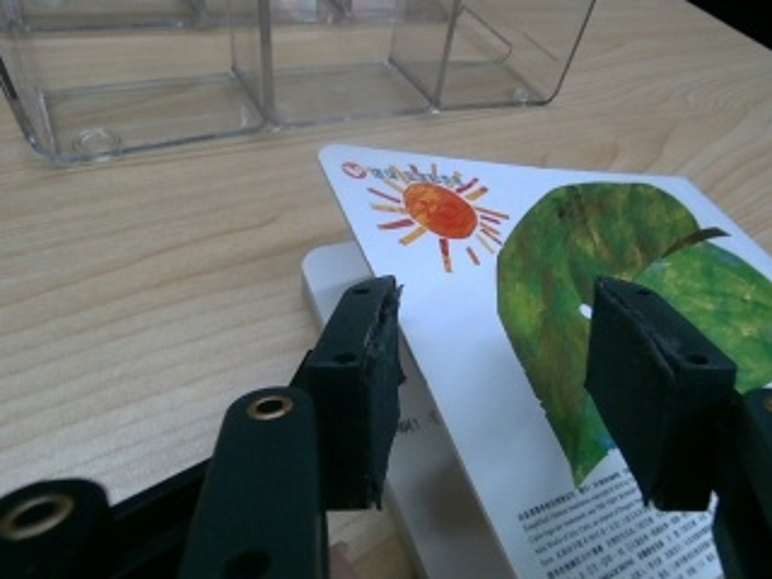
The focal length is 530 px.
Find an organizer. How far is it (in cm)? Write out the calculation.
Pixel: (133, 75)
Edge pixels: (1, 82), (560, 82)
Span in the image = 560 − 1 = 559 px
Physical span ≈ 24.0 cm
Distance = focal length × physical span / span in the image = 530 × 24.0 / 559 = 22.8 cm
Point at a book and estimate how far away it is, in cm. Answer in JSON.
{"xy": [495, 235], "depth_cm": 13.5}
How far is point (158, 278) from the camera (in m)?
0.16
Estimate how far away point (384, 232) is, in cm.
11.6
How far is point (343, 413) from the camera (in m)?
0.07
